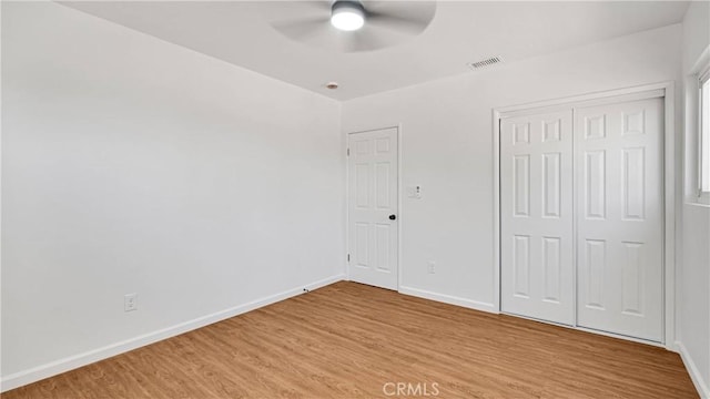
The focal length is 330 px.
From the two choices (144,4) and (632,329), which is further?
(632,329)

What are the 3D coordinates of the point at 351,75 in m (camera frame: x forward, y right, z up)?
(3.65, -0.04, 1.35)

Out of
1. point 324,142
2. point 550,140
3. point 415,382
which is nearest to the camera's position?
point 415,382

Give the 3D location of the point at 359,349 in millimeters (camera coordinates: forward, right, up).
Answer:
(2658, 40, -1199)

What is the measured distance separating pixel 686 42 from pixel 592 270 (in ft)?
6.13

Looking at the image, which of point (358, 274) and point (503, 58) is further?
point (358, 274)

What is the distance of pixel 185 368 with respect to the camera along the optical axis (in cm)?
239

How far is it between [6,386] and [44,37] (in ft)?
7.51

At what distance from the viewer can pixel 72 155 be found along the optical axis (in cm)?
238

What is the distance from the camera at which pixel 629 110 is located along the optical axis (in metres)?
2.76

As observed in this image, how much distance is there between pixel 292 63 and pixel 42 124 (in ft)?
6.61

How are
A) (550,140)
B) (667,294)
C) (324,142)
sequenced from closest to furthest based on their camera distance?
(667,294) < (550,140) < (324,142)

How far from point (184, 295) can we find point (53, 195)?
1.27 meters

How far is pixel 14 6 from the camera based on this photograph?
2137mm

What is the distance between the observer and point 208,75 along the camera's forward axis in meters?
3.15

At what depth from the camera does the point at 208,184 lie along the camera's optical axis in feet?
10.5

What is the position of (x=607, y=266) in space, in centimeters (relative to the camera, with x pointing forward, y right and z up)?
(287, 217, -58)

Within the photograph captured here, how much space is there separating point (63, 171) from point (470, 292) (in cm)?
371

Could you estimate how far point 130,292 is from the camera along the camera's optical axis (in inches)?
105

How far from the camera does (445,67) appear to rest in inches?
133

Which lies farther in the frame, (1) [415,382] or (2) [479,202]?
(2) [479,202]

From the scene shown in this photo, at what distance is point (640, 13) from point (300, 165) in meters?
3.36

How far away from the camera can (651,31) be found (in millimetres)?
2633
